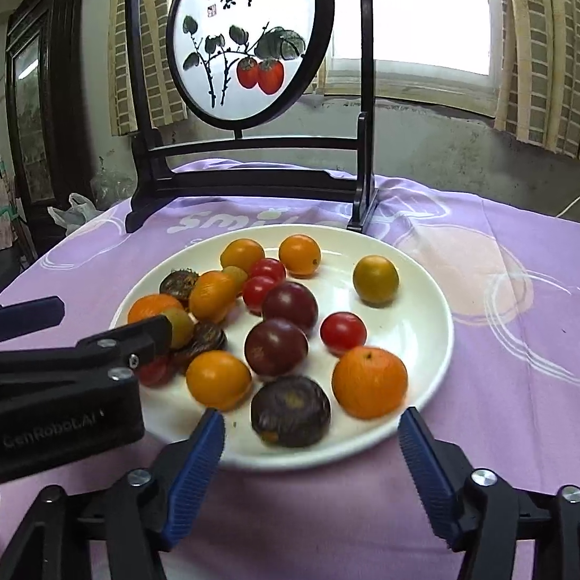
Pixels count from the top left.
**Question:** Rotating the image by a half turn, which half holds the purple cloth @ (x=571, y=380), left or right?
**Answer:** Left.

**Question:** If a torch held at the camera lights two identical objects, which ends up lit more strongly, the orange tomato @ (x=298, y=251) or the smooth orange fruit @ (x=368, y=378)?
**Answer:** The smooth orange fruit.

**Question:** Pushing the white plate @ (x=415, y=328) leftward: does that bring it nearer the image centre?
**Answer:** Yes.

